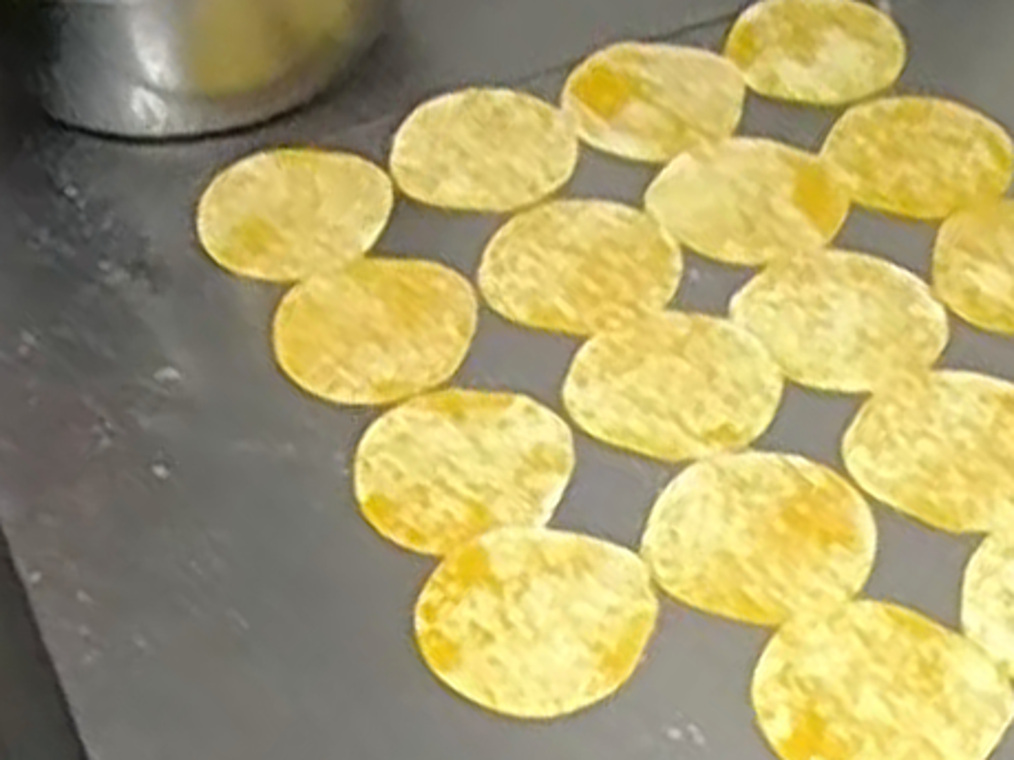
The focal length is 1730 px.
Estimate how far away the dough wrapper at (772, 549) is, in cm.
67.2
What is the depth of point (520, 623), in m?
0.642
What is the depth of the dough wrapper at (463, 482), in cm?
69.3
